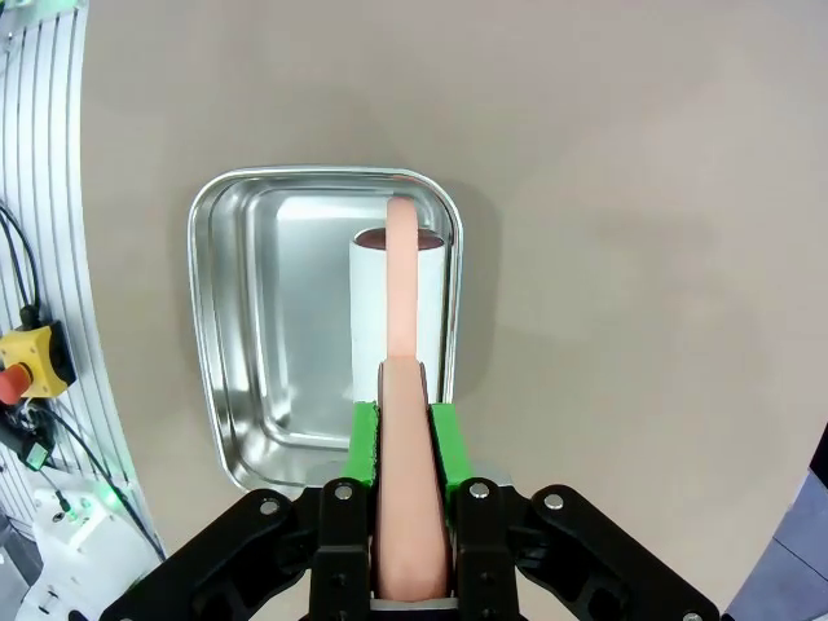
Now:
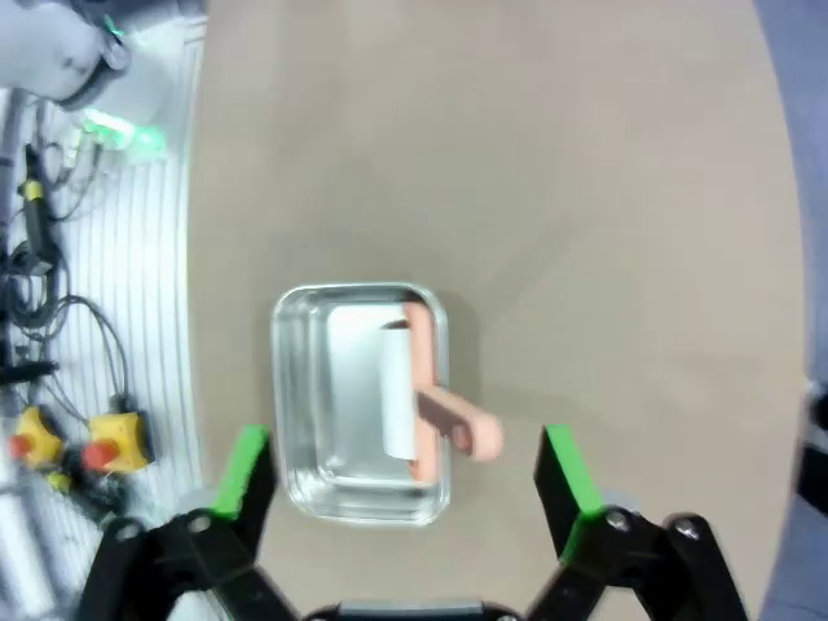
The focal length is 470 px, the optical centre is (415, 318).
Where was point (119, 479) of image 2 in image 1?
[41, 405]
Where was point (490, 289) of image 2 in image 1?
[519, 181]
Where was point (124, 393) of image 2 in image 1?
[36, 304]
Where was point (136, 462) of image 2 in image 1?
[54, 386]
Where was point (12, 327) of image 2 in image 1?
out of view
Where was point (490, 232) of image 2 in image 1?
[526, 98]
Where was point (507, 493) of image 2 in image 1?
[514, 454]
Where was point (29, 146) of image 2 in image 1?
out of view
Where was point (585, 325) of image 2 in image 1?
[641, 246]
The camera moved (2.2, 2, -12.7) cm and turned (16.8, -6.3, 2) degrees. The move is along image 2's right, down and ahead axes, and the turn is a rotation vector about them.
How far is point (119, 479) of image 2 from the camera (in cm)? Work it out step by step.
Match in image 1: (41, 405)
Lens distortion: too large to triangulate
Estimated depth ≈ 59.4 cm
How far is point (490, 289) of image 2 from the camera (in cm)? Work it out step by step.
Match in image 1: (519, 181)
Lens distortion: small
Without the rotation = (519, 181) rotated by (-16.8, 6.3, -2) degrees = (567, 316)
Disparity in x = 567 - 490 = 77 px
Pixels from centre = 567 - 415 = 152 px
Depth = (focal length · move right - pixels from centre · move ahead) / disparity = (470 · 2.2 - 152 · (-12.7)) / 77 = (1034 - (-1930.4)) / 77 = 2964.4 / 77 = 38.5 cm
